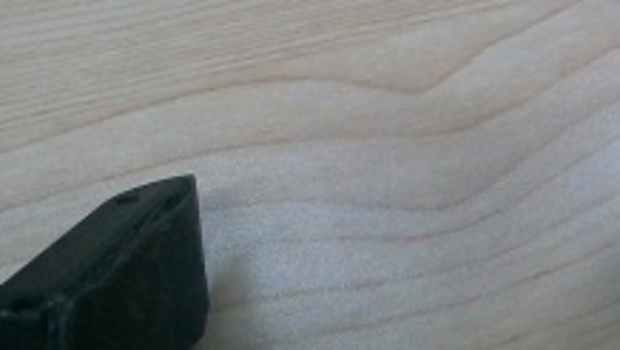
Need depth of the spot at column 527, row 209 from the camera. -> 4.3 inches.
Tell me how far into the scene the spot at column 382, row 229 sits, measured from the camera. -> 4.4 inches.
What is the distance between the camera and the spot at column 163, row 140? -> 4.9 inches.
